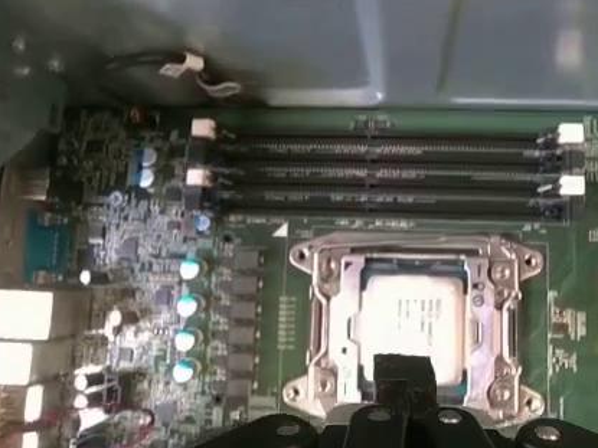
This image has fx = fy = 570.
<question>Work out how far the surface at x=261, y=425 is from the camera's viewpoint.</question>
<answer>11.2 centimetres</answer>
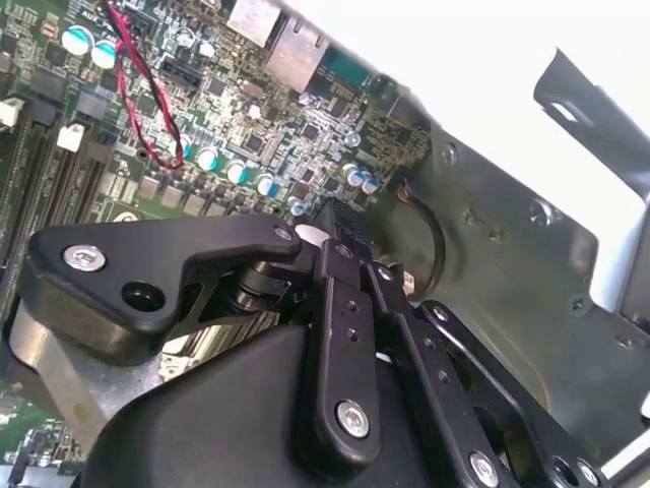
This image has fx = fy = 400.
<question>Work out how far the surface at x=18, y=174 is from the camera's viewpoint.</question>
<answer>16.1 centimetres</answer>
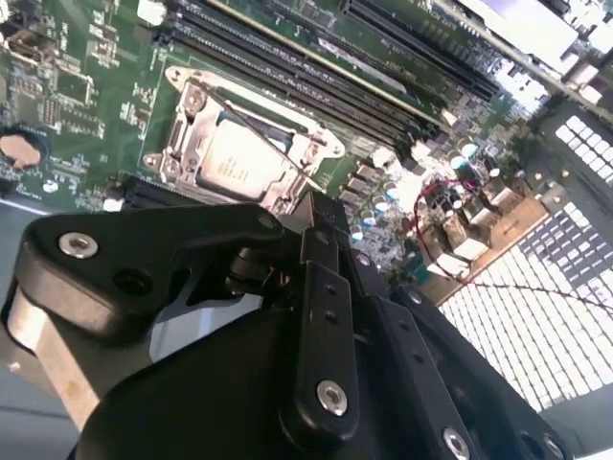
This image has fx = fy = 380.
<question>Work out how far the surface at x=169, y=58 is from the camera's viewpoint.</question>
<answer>18.4 centimetres</answer>
